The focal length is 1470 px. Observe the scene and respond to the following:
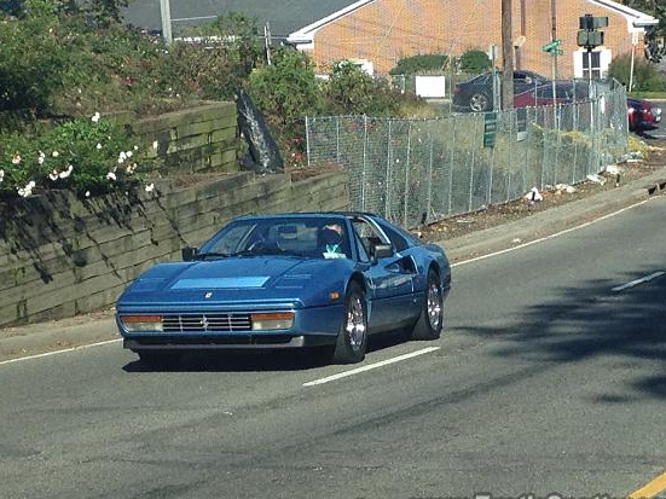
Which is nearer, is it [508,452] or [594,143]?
[508,452]

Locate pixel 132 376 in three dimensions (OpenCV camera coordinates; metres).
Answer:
(-1.74, 1.10, 12.78)

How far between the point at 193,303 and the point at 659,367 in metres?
3.96

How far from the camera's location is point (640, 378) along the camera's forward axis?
39.3 feet

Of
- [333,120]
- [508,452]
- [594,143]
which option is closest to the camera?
[508,452]

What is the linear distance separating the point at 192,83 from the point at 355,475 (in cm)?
1919

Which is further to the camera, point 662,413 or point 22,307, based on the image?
point 22,307

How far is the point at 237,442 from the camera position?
9.57m

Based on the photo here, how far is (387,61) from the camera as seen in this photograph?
6916cm

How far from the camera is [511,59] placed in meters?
36.3

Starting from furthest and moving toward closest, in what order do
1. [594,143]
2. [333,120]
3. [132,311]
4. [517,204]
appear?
[594,143], [517,204], [333,120], [132,311]

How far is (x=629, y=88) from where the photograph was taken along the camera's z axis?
71.1m

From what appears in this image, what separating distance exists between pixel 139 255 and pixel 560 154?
18155 millimetres

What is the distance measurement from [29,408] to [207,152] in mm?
11769

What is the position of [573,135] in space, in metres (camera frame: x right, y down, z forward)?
(5.74, -2.71, 35.23)

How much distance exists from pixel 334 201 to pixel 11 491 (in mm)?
15746

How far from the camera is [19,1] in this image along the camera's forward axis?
93.4 ft

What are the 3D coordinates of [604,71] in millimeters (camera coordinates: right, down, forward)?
(12398, -8101, 67347)

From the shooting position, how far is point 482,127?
29336 millimetres

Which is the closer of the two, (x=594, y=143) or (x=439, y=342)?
(x=439, y=342)

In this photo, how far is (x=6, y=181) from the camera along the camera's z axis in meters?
15.7

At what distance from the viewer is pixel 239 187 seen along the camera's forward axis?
815 inches

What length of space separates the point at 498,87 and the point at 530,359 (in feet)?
93.3
